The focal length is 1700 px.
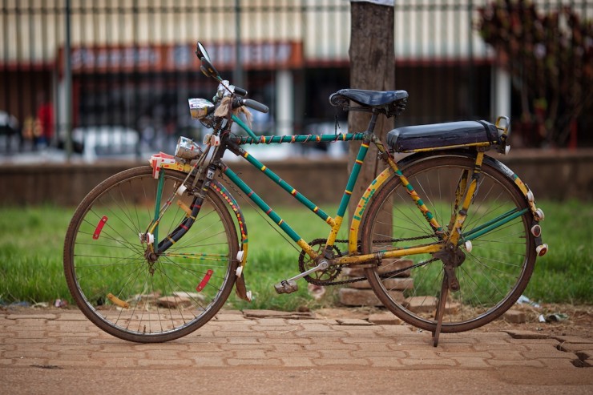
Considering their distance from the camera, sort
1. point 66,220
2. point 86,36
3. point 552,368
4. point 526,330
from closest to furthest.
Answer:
point 552,368 < point 526,330 < point 66,220 < point 86,36

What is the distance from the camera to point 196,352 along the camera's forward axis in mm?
8636

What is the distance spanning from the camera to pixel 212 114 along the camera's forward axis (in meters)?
8.83

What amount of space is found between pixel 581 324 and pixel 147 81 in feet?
69.8

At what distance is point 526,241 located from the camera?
9.06 m

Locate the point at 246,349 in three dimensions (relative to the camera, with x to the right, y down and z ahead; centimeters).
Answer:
(-26, 79, 878)

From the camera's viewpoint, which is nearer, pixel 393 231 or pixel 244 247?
pixel 244 247

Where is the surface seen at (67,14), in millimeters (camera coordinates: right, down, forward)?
(-2854, -2289, 21234)

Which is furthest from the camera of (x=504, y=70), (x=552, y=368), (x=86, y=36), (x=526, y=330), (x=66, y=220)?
(x=86, y=36)

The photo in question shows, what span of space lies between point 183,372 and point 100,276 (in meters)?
3.27

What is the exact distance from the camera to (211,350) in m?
8.73

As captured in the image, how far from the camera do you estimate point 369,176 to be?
1052 centimetres

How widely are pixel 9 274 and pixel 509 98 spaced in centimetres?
2026

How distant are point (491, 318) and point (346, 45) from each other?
25.0 m

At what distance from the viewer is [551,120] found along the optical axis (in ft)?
78.2

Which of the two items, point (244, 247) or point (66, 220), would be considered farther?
point (66, 220)

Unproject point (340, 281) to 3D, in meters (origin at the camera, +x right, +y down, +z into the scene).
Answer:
(0.23, 0.44, 8.90)

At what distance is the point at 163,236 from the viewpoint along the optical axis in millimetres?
9244

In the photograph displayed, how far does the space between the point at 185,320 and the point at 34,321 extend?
870 mm

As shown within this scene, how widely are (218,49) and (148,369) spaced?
81.5 feet

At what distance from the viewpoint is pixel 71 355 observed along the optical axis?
849 centimetres

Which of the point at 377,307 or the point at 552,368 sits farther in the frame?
the point at 377,307

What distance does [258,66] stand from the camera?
107 ft
